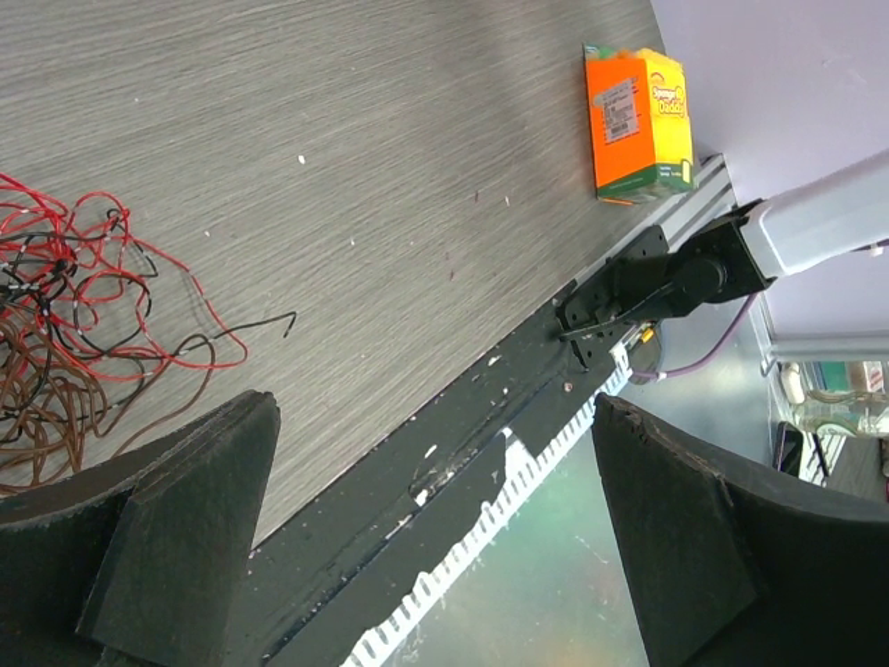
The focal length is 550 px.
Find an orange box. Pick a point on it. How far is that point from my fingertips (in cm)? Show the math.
Where the fingertips would meet: at (433, 403), depth ≈ 14.9 cm
Orange box: at (643, 156), depth ≈ 50.2 cm
Forward = object depth - fingertip depth = 50.2 - 14.9 = 35.3 cm
Right of the fingertips ≈ 18.7 cm
Down from the fingertips ≈ -18.5 cm
Distance = sqrt(forward^2 + right^2 + down^2) = sqrt(35.3^2 + 18.7^2 + (-18.5)^2) = 44.0 cm
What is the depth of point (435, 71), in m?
0.424
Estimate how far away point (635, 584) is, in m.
0.117
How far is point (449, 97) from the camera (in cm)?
43.2
